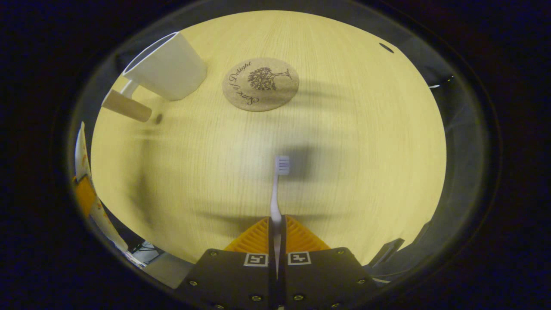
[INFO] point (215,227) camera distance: 13.2cm
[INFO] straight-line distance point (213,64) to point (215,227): 24.8cm
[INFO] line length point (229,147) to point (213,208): 7.8cm
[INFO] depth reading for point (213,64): 14.1cm
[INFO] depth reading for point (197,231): 13.2cm
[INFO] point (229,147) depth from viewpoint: 13.5cm
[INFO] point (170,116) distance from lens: 13.7cm
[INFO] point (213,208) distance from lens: 13.3cm
